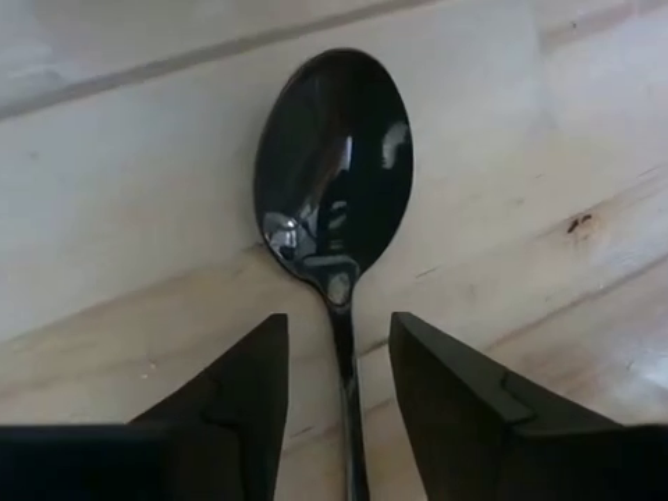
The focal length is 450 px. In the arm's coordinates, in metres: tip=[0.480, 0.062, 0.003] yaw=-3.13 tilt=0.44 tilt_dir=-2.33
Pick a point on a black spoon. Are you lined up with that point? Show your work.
Black spoon: pixel (334, 166)
Going straight down, the gripper lands at: (338, 329)
Gap right in the picture: about -0.006 m
Gap up in the picture: about 0.039 m
Picture right, in the arm's axes = (cos(yaw), sin(yaw)) = (cos(-3.13), sin(-3.13)) = (-1.000, -0.012)
Picture up, in the arm's axes = (-sin(yaw), cos(yaw)) = (0.012, -1.000)
Move = gap right * picture right + gap up * picture up = -0.006 * (-1.000, -0.012) + 0.039 * (0.012, -1.000) = (0.006, -0.039) m
Target = tip + move = (0.480, 0.062) + (0.006, -0.039) = (0.486, 0.023) m
Length of the move = sqrt(0.006^2 + (-0.039)^2) = 0.039 m
Lined up (within 0.02 m)? 0.039 >= 0.02, so no
